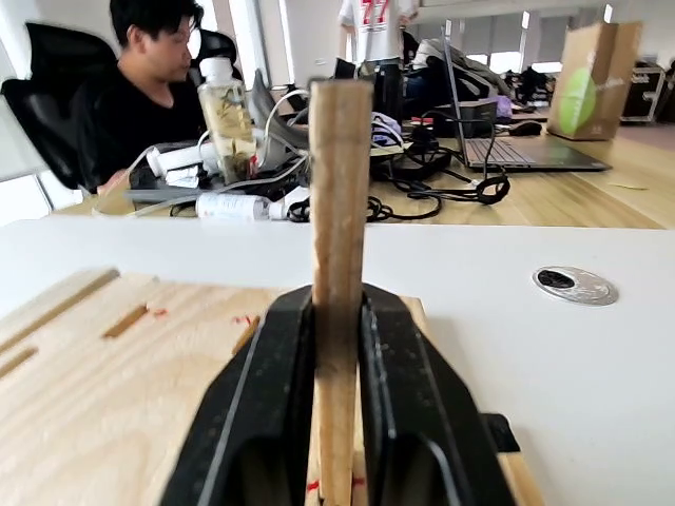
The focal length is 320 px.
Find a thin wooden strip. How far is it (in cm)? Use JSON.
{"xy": [341, 190], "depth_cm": 7.4}
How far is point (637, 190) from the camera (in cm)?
48.7
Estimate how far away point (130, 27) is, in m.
0.882
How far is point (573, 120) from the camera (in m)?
0.891
